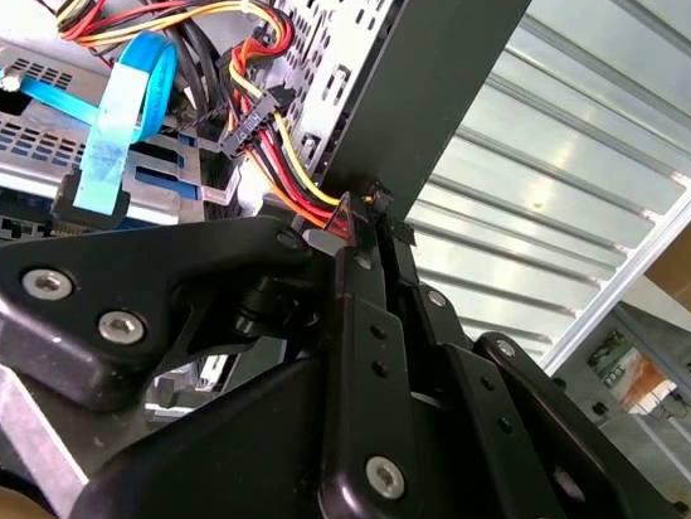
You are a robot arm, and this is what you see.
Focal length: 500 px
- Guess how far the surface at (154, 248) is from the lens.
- The camera is 8.9 cm from the surface at (154, 248).
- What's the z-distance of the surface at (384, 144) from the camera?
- 15.8 cm, roughly.
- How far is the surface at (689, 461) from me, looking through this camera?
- I'd say 255.7 cm.
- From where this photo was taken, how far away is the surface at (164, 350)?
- Maybe 7.2 cm.
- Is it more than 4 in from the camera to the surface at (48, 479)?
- No.
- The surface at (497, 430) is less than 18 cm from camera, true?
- Yes.
